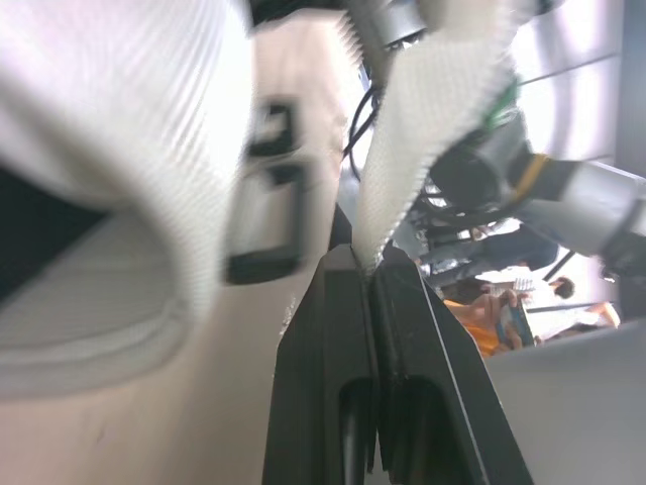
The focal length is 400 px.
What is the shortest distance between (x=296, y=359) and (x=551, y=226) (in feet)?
1.011

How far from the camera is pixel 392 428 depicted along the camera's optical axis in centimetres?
6.1

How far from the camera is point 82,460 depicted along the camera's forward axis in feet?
0.342

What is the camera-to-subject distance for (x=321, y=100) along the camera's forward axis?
1.140ft

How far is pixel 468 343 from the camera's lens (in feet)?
0.206

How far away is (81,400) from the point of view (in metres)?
0.106

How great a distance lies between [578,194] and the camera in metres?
0.295

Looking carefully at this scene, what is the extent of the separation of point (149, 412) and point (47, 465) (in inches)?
1.20

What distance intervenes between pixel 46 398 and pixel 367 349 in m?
0.090

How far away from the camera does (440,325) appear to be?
6.4cm

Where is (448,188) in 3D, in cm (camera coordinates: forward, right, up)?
(33.2, 10.1, 4.4)

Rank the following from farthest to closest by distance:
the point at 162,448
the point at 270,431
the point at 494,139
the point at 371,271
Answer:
the point at 494,139 → the point at 162,448 → the point at 371,271 → the point at 270,431

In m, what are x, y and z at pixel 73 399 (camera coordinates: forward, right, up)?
(0.105, -0.068, -0.042)

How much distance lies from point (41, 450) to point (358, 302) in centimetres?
9.1

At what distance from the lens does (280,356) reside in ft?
0.204

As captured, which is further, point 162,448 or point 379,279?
point 162,448

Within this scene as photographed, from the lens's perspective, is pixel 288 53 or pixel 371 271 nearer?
pixel 371 271

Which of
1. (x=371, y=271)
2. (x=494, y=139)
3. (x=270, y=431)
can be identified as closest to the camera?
(x=270, y=431)

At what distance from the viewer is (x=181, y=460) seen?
0.435 feet

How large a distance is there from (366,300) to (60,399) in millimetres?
89

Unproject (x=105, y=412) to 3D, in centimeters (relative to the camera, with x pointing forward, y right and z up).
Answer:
(11.2, -6.3, -4.9)

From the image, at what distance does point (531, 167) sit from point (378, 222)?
0.918 feet

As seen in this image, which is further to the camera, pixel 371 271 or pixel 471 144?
pixel 471 144
